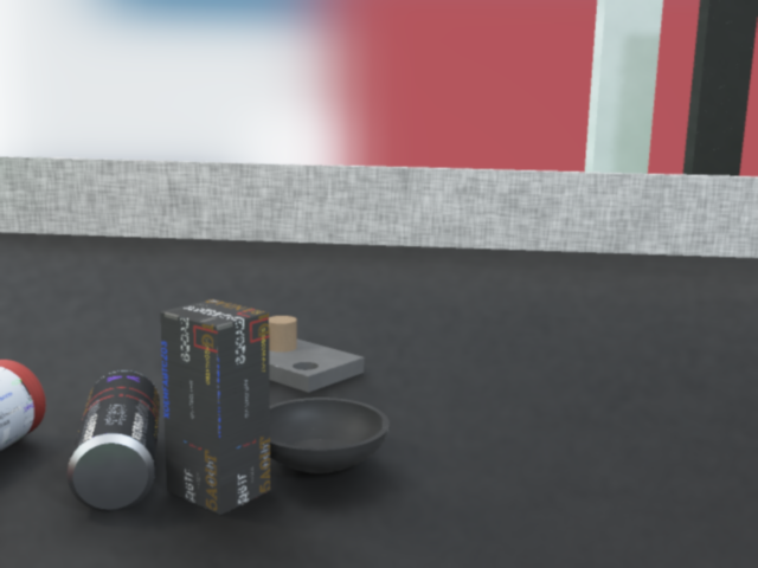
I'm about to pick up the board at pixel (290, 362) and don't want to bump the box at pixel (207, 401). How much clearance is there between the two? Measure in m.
0.17
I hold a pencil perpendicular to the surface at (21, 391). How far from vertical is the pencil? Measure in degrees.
59
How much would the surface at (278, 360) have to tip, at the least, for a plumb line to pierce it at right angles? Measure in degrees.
2
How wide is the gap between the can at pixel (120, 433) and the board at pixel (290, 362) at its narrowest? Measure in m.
0.15
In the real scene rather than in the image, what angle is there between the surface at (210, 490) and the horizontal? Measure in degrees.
90
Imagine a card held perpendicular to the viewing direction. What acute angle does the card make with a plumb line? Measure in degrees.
13
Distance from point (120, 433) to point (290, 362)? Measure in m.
0.28
